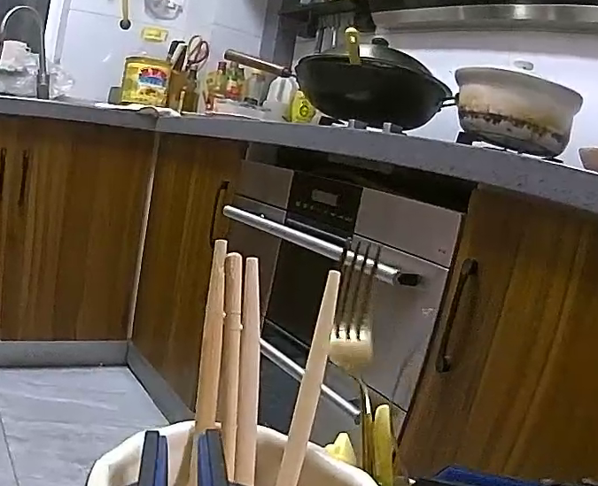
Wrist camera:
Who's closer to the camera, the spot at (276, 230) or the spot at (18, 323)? That's the spot at (276, 230).
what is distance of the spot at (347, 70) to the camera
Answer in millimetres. The camera is 1128 millimeters from the spot at (347, 70).
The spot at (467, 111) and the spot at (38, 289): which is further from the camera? I think the spot at (38, 289).
